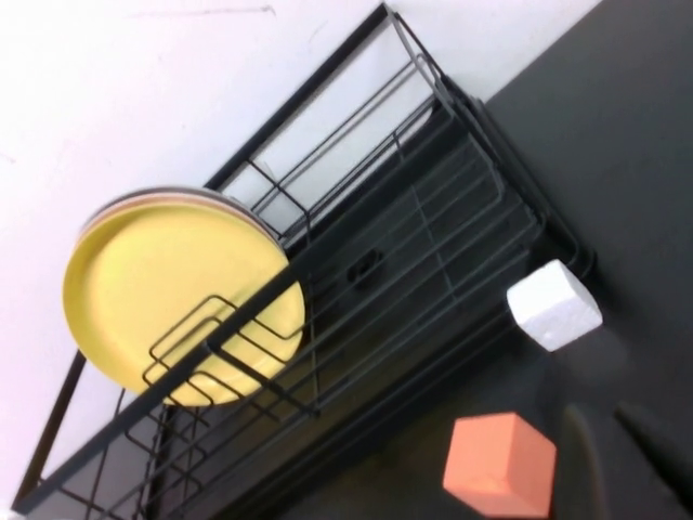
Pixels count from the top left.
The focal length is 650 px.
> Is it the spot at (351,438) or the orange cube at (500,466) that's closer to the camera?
the orange cube at (500,466)
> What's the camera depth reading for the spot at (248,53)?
~23.7in
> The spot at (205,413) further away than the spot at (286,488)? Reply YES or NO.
YES
